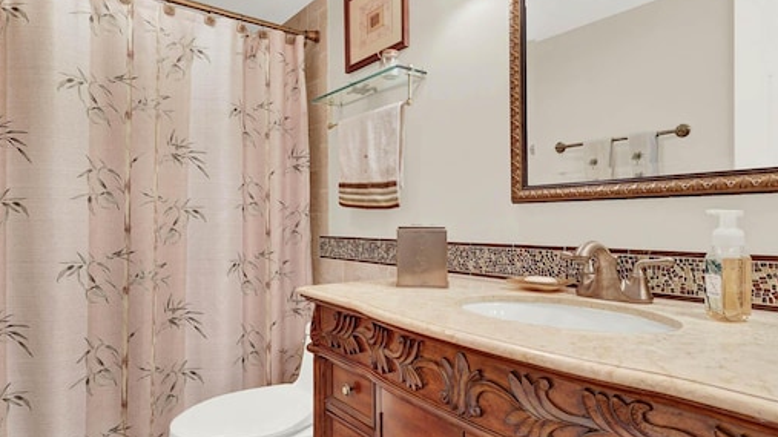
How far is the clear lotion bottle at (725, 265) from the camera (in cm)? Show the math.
Opposite edges: (728, 209), (728, 322)
Actual span ≈ 20.0 cm
Span in the image = 322 - 209 = 113 px
Focal length ≈ 430 px
Depth = focal length × actual span / span in the image = 430 × 20.0 / 113 = 76.1 cm
